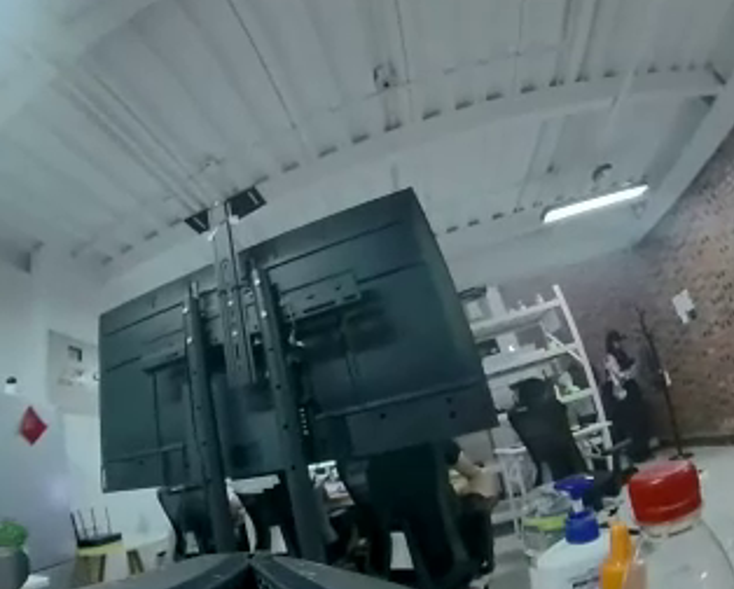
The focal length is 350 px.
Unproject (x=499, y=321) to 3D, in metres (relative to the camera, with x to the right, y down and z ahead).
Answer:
(1.483, 0.267, 4.090)

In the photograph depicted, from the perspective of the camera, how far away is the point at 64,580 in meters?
0.983

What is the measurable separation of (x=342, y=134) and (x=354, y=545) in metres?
3.072

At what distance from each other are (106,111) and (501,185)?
3699 millimetres

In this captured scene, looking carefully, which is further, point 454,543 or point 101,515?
point 101,515

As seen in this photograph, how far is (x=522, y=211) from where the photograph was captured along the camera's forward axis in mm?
4609

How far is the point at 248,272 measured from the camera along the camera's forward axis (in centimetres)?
106.7

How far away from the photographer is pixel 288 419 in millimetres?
775

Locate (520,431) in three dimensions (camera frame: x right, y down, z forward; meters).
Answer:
(1.119, 0.905, 2.417)

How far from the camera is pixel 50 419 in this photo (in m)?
1.341

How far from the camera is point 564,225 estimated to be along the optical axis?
199.64 inches

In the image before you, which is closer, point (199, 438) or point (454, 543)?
point (199, 438)

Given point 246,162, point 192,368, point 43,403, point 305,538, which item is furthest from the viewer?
point 246,162

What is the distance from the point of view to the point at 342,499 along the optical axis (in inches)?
87.87

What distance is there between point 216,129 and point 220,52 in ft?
1.791

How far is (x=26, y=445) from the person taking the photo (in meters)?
1.114

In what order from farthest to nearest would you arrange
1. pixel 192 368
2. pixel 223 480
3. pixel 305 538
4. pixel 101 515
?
pixel 101 515
pixel 192 368
pixel 223 480
pixel 305 538

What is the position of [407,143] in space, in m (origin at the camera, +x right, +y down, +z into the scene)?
(0.340, -1.146, 2.785)

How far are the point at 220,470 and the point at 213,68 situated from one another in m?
2.182

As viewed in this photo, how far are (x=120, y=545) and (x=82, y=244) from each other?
2.516 m

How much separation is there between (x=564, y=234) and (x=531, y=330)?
4.773ft

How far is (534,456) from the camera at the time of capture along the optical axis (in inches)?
91.59
